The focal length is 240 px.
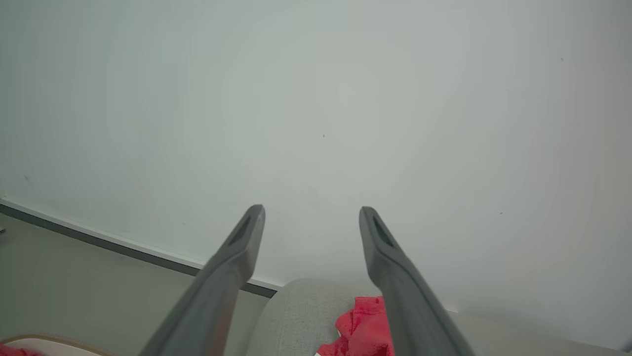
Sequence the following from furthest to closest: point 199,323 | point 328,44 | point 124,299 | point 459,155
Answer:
point 124,299 → point 459,155 → point 328,44 → point 199,323

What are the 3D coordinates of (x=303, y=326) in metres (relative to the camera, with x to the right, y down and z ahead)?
(-0.019, 0.223, 0.413)

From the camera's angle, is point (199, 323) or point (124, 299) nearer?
point (199, 323)

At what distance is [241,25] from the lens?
540 millimetres

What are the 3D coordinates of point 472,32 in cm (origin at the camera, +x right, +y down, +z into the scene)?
(34.5, -35.5, 50.9)

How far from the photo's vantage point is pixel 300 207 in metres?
0.711

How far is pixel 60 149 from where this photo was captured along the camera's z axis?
69.0 cm

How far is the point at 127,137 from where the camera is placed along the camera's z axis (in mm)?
662

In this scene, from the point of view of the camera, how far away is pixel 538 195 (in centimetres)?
63.2

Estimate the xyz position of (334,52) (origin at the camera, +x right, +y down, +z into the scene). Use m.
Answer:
(0.045, -0.329, 0.548)

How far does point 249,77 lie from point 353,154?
31.8 centimetres

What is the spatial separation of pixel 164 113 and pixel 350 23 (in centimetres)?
51.2

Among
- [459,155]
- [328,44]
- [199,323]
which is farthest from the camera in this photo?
[459,155]

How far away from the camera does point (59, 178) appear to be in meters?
0.729

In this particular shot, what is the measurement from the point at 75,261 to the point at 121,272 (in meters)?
0.146

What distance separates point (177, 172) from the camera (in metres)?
0.695

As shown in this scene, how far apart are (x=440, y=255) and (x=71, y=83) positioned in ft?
3.773

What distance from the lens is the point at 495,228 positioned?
26.91 inches

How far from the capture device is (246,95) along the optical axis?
60.0cm

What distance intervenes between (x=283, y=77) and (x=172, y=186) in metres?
0.451

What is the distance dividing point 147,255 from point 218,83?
0.625 m

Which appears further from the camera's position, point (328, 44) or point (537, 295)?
point (537, 295)

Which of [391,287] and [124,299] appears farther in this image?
[124,299]
